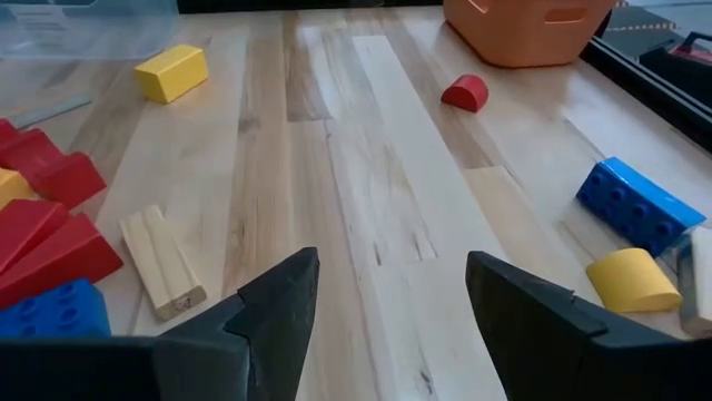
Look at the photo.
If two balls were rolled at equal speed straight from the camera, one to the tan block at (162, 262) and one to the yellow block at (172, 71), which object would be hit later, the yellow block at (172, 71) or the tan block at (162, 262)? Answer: The yellow block.
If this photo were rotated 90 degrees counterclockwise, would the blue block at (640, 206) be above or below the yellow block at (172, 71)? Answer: Above.
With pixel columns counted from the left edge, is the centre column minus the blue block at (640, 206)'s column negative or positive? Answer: Negative.
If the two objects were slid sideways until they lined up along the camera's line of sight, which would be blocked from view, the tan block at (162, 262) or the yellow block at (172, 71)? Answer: The yellow block.
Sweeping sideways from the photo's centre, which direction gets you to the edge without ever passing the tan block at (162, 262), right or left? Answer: Right.
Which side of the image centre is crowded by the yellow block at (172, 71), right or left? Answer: Left.
